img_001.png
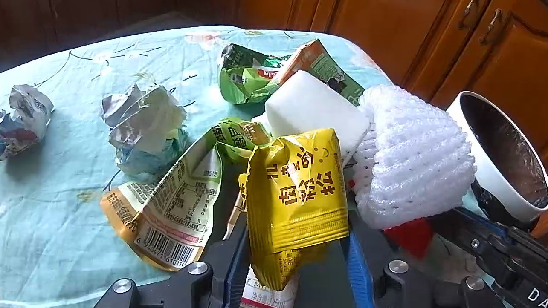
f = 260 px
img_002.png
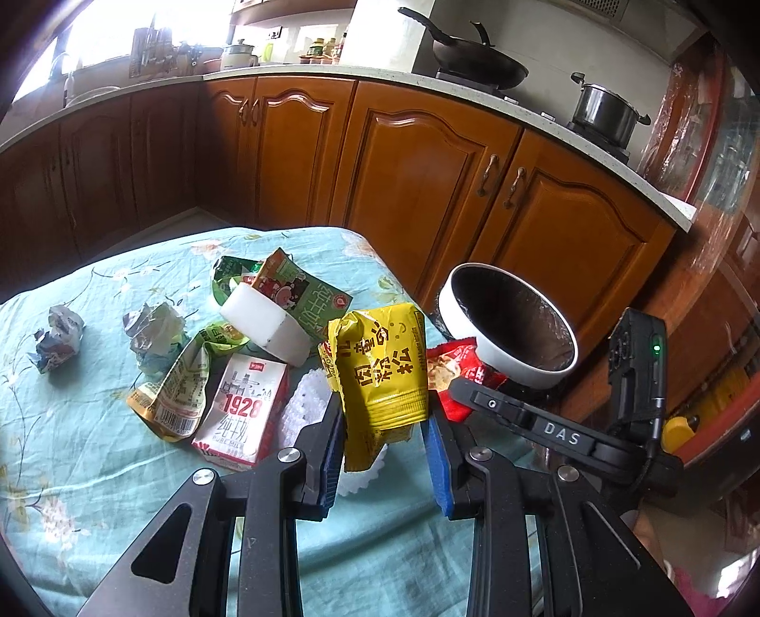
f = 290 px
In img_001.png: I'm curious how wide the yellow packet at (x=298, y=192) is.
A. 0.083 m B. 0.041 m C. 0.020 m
B. 0.041 m
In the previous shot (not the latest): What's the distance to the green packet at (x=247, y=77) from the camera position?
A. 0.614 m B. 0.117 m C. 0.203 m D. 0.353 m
C. 0.203 m
